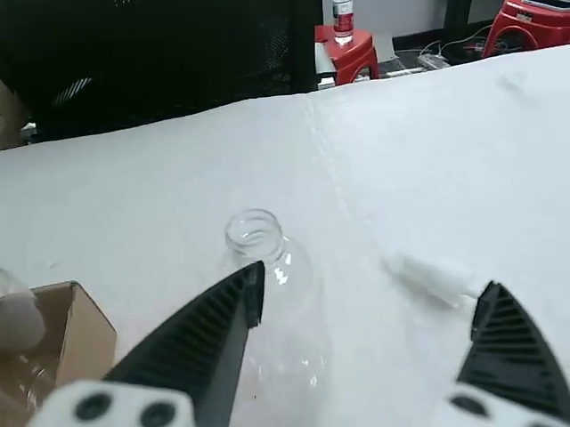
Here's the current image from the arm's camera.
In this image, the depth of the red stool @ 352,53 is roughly 1.081m.
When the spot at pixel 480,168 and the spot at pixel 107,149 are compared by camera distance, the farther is the spot at pixel 107,149.
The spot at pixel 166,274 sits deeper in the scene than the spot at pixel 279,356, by 0.053m.
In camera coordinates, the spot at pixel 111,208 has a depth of 0.348m.
